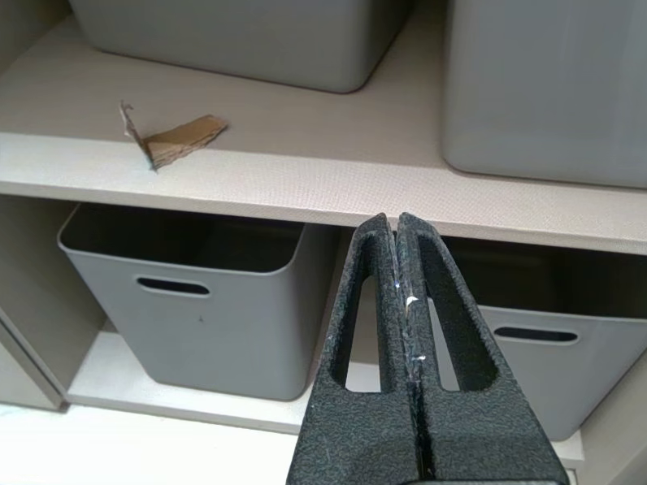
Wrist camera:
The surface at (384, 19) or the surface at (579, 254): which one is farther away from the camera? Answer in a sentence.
I think the surface at (579, 254).
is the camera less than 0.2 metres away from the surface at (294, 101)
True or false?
false
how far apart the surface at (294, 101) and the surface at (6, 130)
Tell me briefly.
Somewhere around 0.270 metres.
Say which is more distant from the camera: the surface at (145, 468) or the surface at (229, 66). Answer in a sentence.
I'd go with the surface at (145, 468).
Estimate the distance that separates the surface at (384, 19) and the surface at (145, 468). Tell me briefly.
About 0.636 metres apart.
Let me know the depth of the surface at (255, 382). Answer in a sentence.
The camera is 0.702 metres from the surface at (255, 382).
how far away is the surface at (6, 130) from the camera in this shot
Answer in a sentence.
The depth is 0.504 metres.
